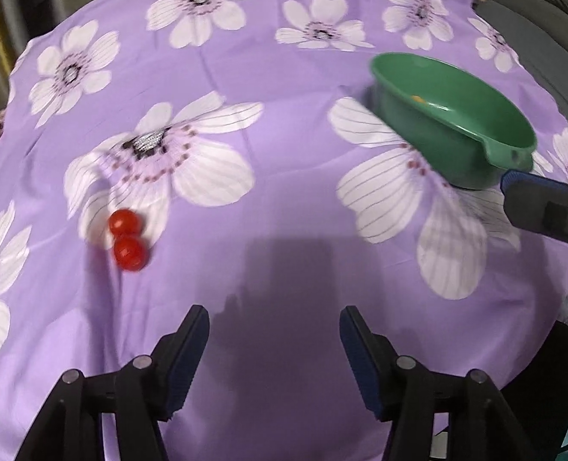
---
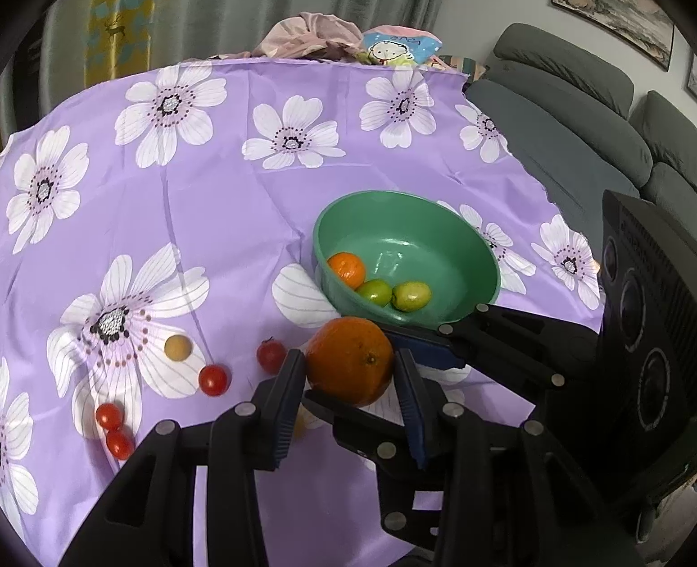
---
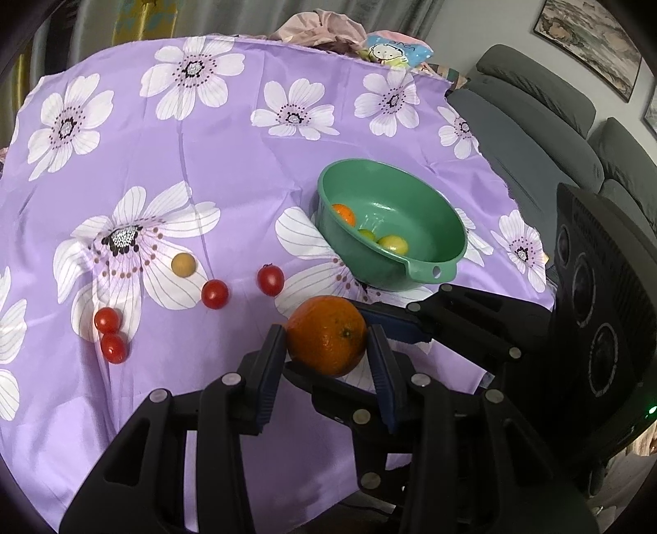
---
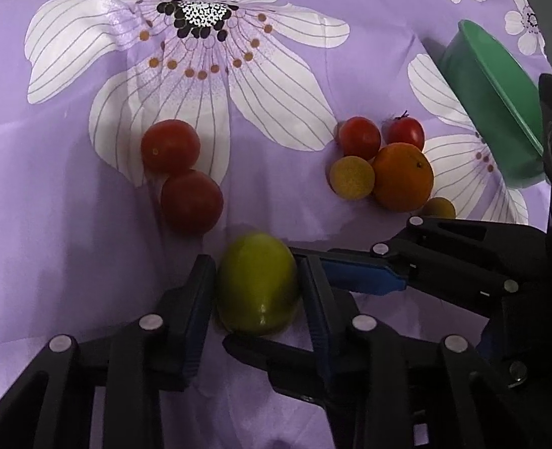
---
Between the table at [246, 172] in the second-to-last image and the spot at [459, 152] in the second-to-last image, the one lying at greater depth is the spot at [459, 152] in the second-to-last image.
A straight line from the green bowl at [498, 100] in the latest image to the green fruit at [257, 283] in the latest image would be 241 mm long.
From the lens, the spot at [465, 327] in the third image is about 112 mm away.
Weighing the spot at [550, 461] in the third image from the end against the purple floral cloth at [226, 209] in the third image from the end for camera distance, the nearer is the spot at [550, 461] in the third image from the end.
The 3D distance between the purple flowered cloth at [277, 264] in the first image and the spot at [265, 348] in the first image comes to 57 mm.
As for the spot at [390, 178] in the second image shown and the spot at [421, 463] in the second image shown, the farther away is the spot at [390, 178] in the second image shown.
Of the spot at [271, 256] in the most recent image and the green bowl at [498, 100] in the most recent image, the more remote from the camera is the green bowl at [498, 100] in the most recent image.
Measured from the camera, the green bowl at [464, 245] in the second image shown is 326 mm away.
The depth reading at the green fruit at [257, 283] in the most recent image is 110 mm.
